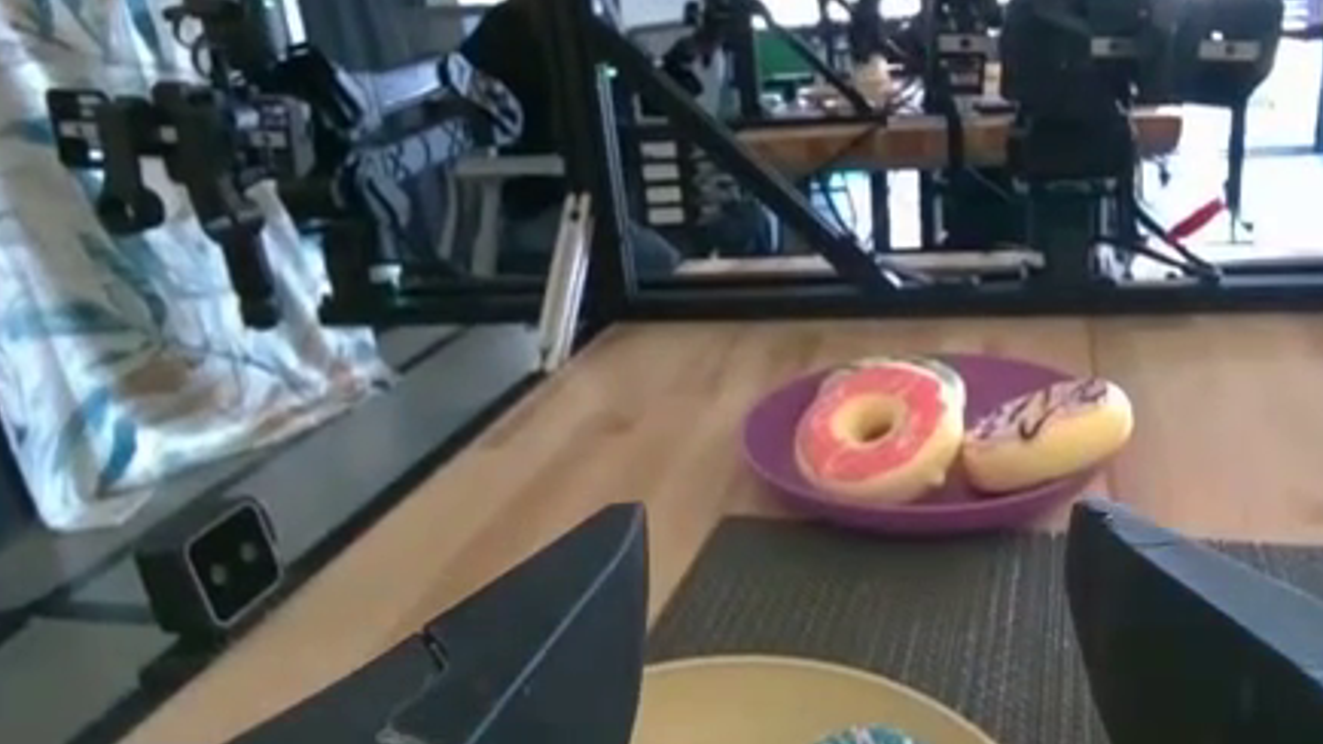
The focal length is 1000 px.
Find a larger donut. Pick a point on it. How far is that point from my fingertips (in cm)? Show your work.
Where the fingertips would meet: at (877, 565), depth: about 10.9 cm
Larger donut: at (882, 428), depth: about 49.6 cm
Ahead = object depth - fingertip depth = 49.6 - 10.9 = 38.7 cm
Right of the fingertips: about 4.0 cm
Down from the fingertips: about -0.2 cm
Distance = sqrt(ahead^2 + right^2 + down^2) = sqrt(38.7^2 + 4.0^2 + (-0.2)^2) = 38.9 cm
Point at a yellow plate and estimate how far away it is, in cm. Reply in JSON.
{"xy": [733, 708], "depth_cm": 33.4}
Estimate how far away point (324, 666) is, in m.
0.409
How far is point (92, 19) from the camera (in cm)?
228.1
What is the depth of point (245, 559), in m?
0.433
